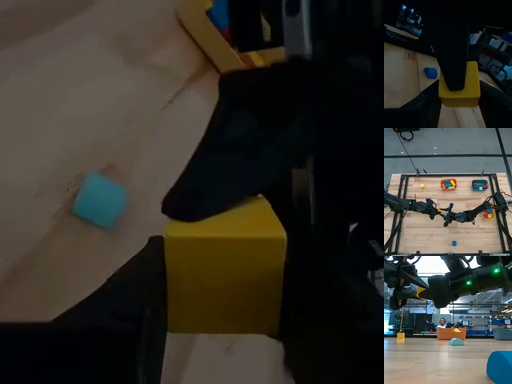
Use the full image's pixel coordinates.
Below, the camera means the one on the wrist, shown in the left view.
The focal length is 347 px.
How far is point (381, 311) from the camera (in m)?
0.062
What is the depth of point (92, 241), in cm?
23.8
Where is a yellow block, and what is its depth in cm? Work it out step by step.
Location: (226, 265)
Edges: (226, 213), (226, 333)
Size in the image = 333 - 213 = 120 px
True size ≈ 3.0 cm
Distance from the camera = focal length * true size / size in the image = 347 * 3.0 / 120 = 8.7 cm
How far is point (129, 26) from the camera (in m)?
0.361
